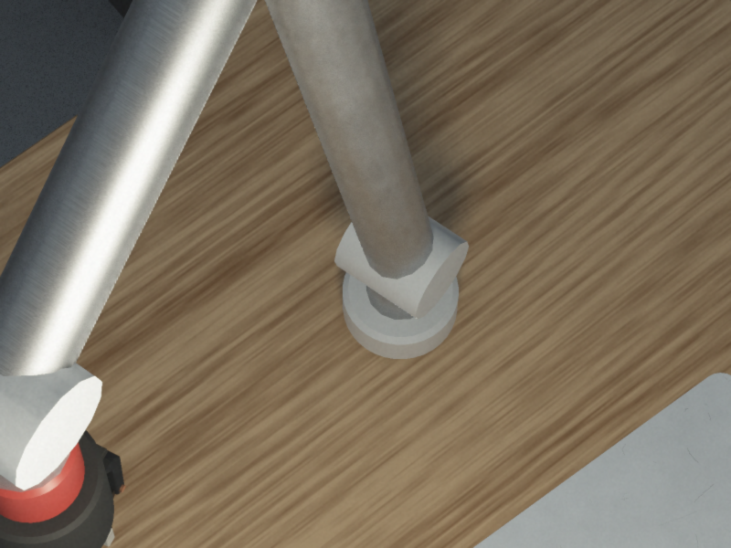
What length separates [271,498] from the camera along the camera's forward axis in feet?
5.216

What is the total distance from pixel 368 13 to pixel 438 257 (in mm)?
405

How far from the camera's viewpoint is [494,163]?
169.0cm

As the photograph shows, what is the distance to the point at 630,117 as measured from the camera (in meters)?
1.705

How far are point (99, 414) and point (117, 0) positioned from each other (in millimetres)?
1234

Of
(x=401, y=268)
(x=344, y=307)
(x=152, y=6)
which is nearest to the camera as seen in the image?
(x=152, y=6)

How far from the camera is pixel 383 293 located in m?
1.547

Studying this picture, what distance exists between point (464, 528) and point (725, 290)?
0.255 m

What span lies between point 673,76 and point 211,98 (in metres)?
0.339

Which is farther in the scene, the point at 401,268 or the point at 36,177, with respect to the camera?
the point at 36,177

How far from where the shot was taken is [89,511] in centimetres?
115.8

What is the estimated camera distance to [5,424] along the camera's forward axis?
1.029 meters

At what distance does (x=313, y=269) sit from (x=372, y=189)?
320 mm

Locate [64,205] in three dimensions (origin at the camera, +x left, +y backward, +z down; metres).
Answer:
(0.129, -1.006, -0.029)

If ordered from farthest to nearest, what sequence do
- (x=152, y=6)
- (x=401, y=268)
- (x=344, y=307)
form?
(x=344, y=307) > (x=401, y=268) > (x=152, y=6)

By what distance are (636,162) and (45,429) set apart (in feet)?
2.468

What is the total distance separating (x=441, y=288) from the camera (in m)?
1.563

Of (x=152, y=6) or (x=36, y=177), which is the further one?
(x=36, y=177)

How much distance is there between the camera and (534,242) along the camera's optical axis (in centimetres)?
166.5

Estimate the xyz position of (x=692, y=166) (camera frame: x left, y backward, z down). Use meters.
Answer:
(-0.235, -1.689, -0.077)

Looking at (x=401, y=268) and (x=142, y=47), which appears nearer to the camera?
(x=142, y=47)

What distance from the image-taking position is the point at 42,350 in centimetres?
102.9

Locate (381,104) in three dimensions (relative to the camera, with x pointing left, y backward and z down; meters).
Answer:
(-0.008, -1.233, -0.089)
